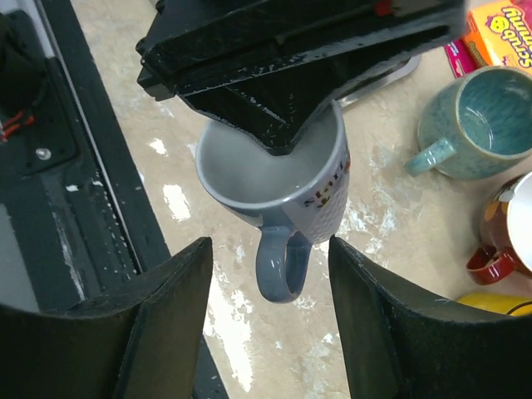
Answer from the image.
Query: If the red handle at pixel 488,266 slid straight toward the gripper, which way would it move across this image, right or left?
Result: left
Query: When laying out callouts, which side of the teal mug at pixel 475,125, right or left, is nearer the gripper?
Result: left
